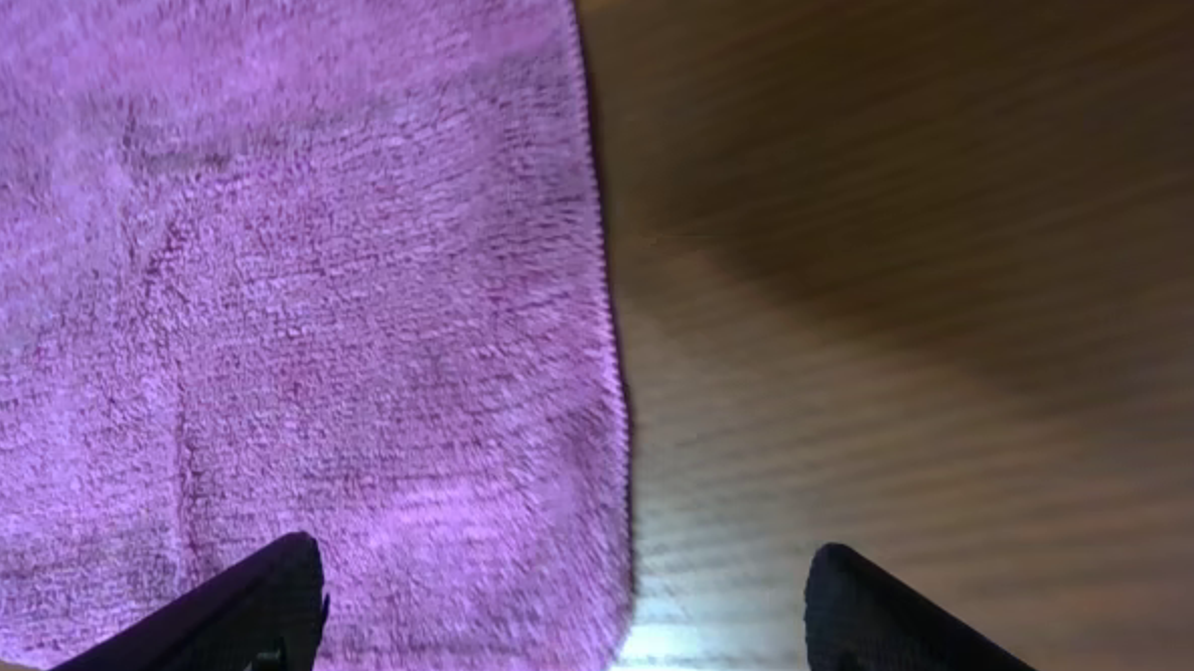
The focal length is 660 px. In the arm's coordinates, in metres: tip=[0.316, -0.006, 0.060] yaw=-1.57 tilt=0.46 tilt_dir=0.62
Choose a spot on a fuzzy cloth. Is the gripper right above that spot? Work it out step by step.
Fuzzy cloth: pixel (270, 321)
Where the gripper would land: (640, 479)
Gap right in the picture ~ -0.105 m
Gap up in the picture ~ 0.038 m
Picture right, in the arm's axes = (cos(yaw), sin(yaw)) = (cos(-1.57), sin(-1.57)) = (0.001, -1.000)
Picture up, in the arm's axes = (-sin(yaw), cos(yaw)) = (1.000, 0.001)
Move = gap right * picture right + gap up * picture up = -0.105 * (0.001, -1.000) + 0.038 * (1.000, 0.001) = (0.038, 0.105) m
New position = tip + move = (0.316, -0.006) + (0.038, 0.105) = (0.354, 0.099) m
Distance to move = sqrt(0.038**2 + 0.105**2) = 0.112 m
Lined up (within 0.02 m)? 0.112 >= 0.02, so no
